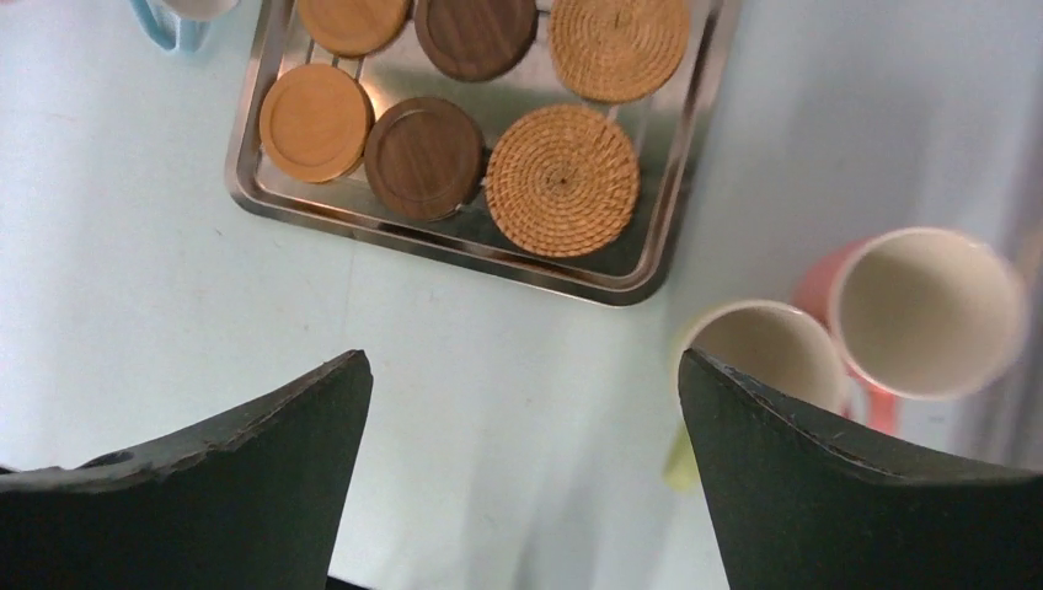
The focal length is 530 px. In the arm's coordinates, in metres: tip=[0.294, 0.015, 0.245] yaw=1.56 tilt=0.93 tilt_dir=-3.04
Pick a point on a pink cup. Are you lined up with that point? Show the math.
Pink cup: at (914, 294)
Spot straight below the gripper: (573, 333)
Error right in the picture ≈ 0.201 m
Error up in the picture ≈ 0.024 m
Picture right, in the arm's axes = (cos(yaw), sin(yaw)) = (cos(1.56), sin(1.56)) = (0.011, 1.000)
Picture up, in the arm's axes = (-sin(yaw), cos(yaw)) = (-1.000, 0.011)
Move = error right × picture right + error up × picture up = 0.201 × (0.011, 1.000) + 0.024 × (-1.000, 0.011) = (-0.022, 0.201) m
Target = tip + move = (0.294, 0.015) + (-0.022, 0.201) = (0.272, 0.216) m
Distance to move = √((-0.022)² + 0.201²) = 0.202 m
Lined up (within 0.02 m)? 0.202 ≥ 0.02, so no
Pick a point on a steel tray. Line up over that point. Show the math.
Steel tray: at (618, 275)
Spot straight below the gripper: (573, 333)
Error right in the picture ≈ 0.032 m
Error up in the picture ≈ 0.040 m
Picture right, in the arm's axes = (cos(yaw), sin(yaw)) = (cos(1.56), sin(1.56)) = (0.011, 1.000)
Picture up, in the arm's axes = (-sin(yaw), cos(yaw)) = (-1.000, 0.011)
Move = error right × picture right + error up × picture up = 0.032 × (0.011, 1.000) + 0.040 × (-1.000, 0.011) = (-0.040, 0.032) m
Target = tip + move = (0.294, 0.015) + (-0.040, 0.032) = (0.254, 0.047) m
Distance to move = √((-0.040)² + 0.032²) = 0.051 m
Lined up to begin with (within 0.02 m)? 0.051 ≥ 0.02, so no
